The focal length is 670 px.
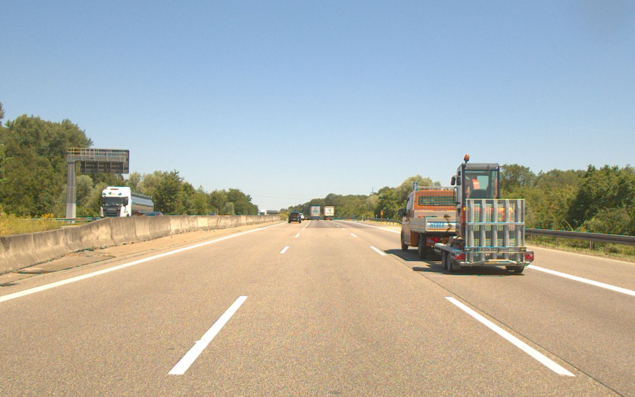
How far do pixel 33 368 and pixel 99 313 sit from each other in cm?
342

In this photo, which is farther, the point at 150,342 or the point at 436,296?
the point at 436,296

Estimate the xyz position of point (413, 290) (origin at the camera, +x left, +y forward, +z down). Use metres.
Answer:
(-1.87, 12.99, 1.72)

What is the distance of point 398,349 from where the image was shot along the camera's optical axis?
7462mm

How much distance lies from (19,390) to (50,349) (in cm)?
168

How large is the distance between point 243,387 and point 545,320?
5.37 m

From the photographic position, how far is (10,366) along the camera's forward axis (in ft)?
21.6

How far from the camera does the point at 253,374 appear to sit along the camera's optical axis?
6.27m

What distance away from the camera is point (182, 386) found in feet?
19.2

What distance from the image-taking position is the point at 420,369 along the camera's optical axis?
6.42 meters

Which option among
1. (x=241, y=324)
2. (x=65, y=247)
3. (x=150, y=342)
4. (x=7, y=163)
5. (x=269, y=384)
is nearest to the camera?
(x=269, y=384)

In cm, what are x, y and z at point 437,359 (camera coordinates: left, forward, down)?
(-123, 686, 158)

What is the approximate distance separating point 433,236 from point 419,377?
15071 mm

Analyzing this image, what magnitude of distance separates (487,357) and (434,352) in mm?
587

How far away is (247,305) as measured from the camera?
10809 mm

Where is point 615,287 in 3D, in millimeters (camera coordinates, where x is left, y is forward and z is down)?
(-6416, 14237, 1824)

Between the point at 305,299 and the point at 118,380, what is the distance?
5867 millimetres

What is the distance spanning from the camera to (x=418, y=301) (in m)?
11.4

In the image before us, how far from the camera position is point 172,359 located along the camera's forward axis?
6831 mm

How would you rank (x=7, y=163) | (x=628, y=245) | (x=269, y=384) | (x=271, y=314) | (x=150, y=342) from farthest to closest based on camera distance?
(x=7, y=163)
(x=628, y=245)
(x=271, y=314)
(x=150, y=342)
(x=269, y=384)

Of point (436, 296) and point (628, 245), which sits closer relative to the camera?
point (436, 296)

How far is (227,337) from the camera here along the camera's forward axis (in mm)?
8116

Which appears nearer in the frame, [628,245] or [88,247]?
[88,247]
